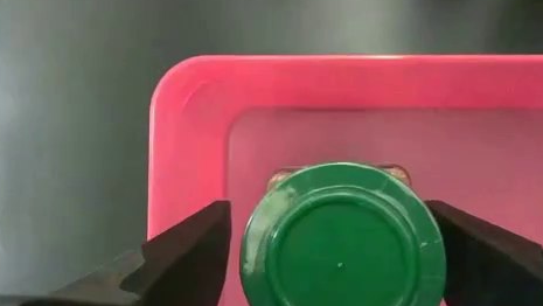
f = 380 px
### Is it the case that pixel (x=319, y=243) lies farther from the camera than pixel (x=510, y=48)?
no

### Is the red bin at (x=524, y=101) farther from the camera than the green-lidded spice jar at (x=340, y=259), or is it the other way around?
the red bin

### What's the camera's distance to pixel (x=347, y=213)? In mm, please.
roughly 81 mm

